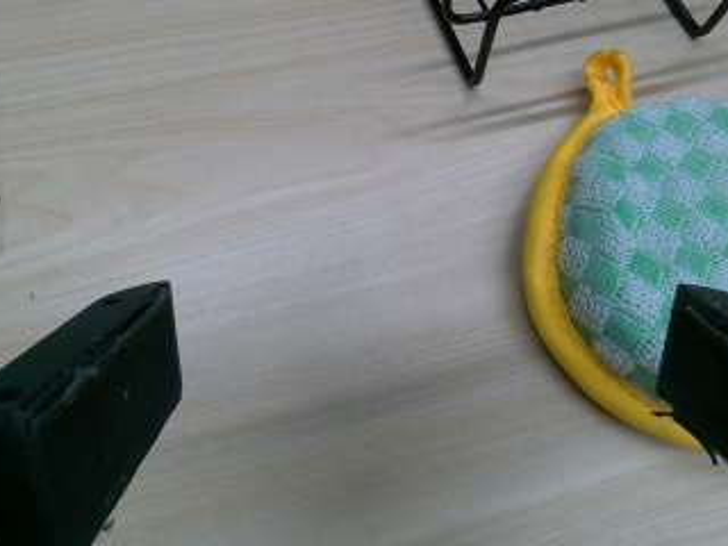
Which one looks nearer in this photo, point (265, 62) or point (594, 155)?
point (594, 155)

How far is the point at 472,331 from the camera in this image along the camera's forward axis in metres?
0.165

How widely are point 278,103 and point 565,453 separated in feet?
0.539

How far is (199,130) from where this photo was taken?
19.4 centimetres

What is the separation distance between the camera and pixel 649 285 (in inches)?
5.45

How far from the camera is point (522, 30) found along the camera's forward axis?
0.703 ft

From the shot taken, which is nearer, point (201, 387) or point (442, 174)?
point (201, 387)

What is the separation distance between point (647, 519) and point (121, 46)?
0.261m

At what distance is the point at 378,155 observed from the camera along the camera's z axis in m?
0.190

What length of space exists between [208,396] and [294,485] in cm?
3.9

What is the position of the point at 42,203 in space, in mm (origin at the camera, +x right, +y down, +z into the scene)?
(-118, -25, 182)

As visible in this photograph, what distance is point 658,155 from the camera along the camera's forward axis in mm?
157

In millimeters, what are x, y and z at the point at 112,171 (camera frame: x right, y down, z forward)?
(-95, -38, 187)

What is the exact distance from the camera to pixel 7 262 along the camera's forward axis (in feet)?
0.568

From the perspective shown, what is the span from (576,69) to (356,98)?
0.312 feet

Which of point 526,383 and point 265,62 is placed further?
point 265,62

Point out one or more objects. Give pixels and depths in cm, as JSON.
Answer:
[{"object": "pot holder", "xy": [713, 228], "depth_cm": 14.7}]

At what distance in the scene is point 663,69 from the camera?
0.207 metres
